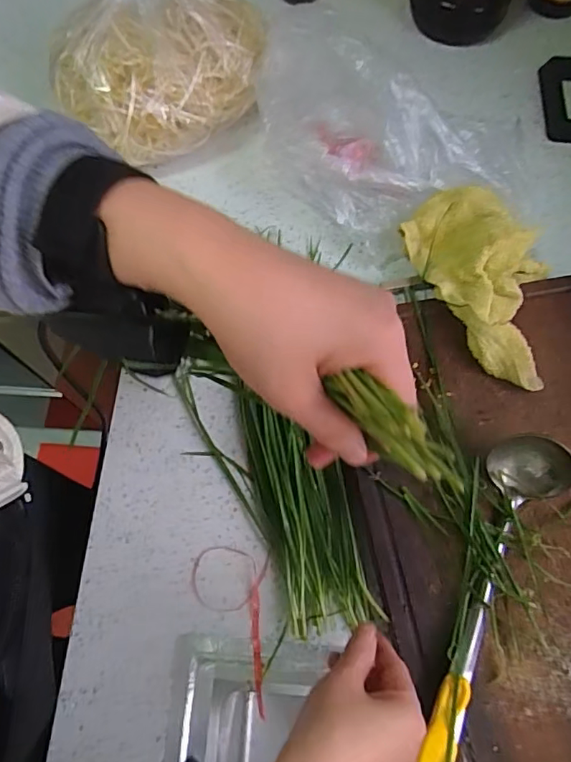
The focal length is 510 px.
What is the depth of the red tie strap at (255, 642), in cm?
40.8
